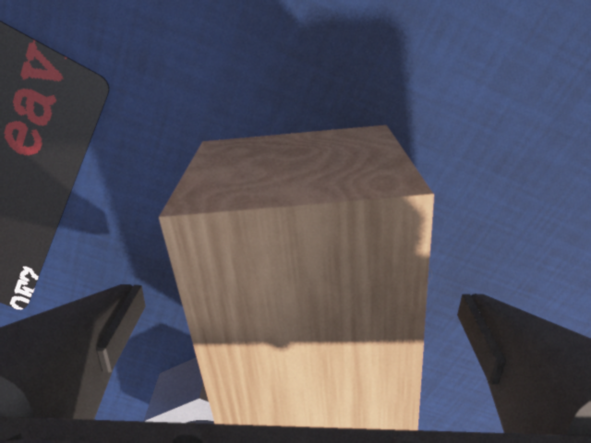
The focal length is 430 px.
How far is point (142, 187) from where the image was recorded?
0.407ft

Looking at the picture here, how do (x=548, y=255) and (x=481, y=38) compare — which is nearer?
(x=481, y=38)

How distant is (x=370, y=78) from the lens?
0.361ft

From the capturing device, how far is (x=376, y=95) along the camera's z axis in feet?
0.368

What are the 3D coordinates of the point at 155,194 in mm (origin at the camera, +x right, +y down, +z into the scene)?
(-40, -8, 125)

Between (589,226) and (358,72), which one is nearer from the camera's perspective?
(358,72)

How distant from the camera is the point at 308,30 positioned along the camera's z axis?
0.343ft

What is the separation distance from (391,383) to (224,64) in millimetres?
87

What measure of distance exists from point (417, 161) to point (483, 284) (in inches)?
1.99

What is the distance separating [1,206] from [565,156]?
16.1 cm

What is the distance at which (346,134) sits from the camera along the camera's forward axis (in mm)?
112

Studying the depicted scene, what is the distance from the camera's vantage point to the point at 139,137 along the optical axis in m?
0.117

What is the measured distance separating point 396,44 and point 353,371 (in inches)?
3.09

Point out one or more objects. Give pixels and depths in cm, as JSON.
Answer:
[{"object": "block", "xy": [305, 277], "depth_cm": 8.5}]

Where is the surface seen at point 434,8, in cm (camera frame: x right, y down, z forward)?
(3.3, -5.0, 10.3)

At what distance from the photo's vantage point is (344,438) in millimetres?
71

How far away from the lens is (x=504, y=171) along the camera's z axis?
0.401 feet
